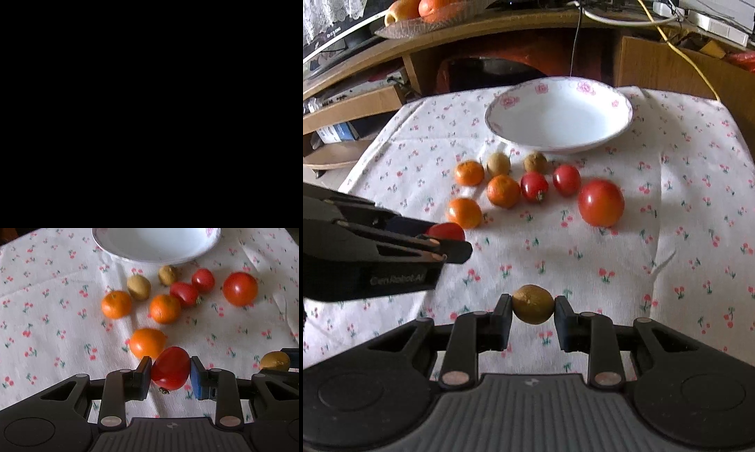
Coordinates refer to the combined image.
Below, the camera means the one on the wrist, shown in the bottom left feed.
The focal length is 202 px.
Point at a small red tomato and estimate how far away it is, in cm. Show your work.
Location: (170, 371)
Opposite edges: (161, 388), (182, 349)
Size in the image = sqrt((182 - 161)^2 + (388 - 349)^2) = 44 px
Real size: about 3.2 cm
Depth = focal length * real size / size in the image = 202 * 3.2 / 44 = 14.7 cm
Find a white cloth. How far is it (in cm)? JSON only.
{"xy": [37, 294], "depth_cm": 21.7}
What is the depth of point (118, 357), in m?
0.19
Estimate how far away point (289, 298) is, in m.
0.25
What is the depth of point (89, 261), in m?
0.25
